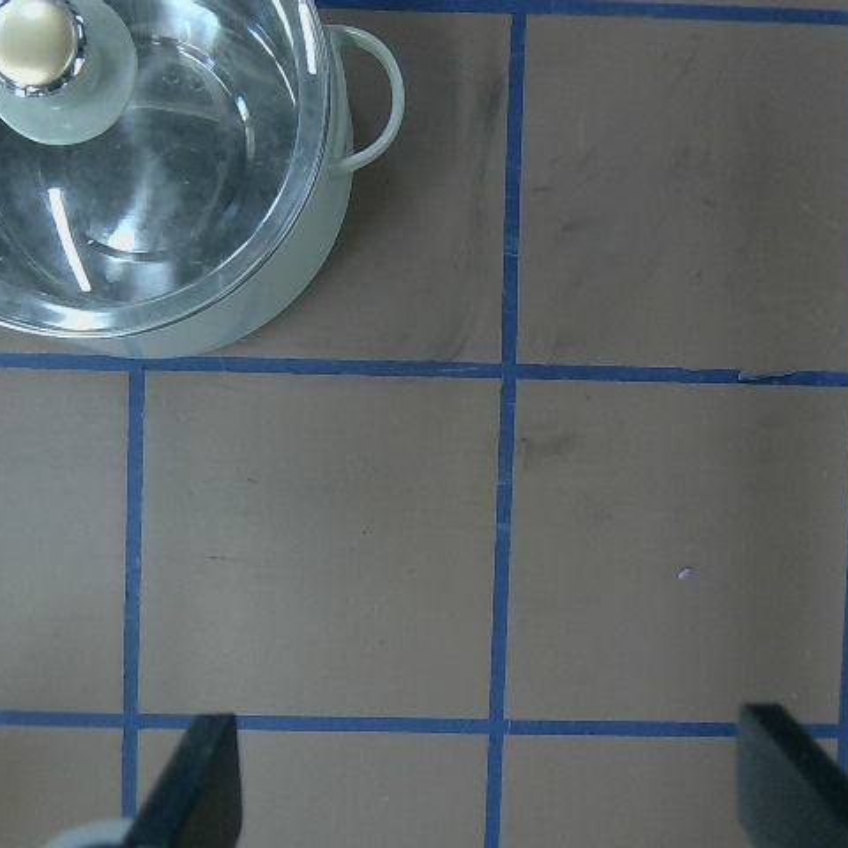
<question>How far am I from the lid at pixel <85, 177>, measured at the fingertips?</question>
<answer>16.5 inches</answer>
